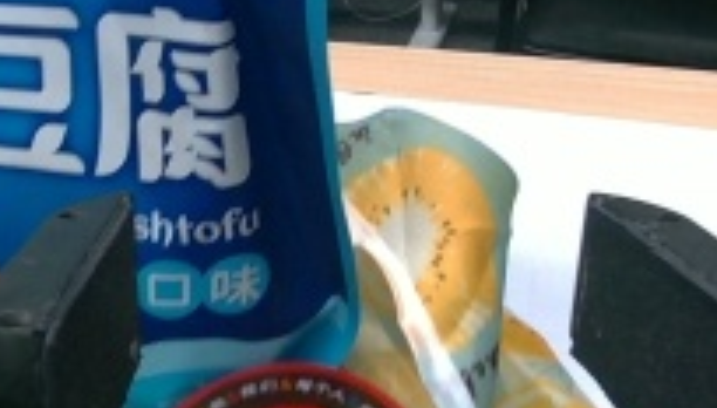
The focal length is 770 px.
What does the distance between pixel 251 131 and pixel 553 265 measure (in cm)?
19.8

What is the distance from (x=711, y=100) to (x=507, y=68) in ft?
0.359

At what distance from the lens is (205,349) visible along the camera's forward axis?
0.580ft

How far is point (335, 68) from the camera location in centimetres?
46.6

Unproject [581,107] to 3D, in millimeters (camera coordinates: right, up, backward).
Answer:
(118, 52, -422)

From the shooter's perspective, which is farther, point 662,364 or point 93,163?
point 93,163

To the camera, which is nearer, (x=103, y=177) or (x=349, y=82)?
(x=103, y=177)

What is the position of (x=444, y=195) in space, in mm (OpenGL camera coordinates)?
(18, 2, -171)

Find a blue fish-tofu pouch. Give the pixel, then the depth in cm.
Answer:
(22,40), 15.4 cm

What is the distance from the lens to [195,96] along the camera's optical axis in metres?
0.145

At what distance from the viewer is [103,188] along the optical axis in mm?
160

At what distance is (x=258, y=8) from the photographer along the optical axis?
0.134 m

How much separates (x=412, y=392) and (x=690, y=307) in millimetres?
111

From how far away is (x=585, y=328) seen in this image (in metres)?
0.104

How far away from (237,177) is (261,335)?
4.4 cm

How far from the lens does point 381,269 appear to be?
16.2 centimetres

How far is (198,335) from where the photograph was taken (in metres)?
0.174

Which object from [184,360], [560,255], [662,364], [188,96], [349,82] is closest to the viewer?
[662,364]
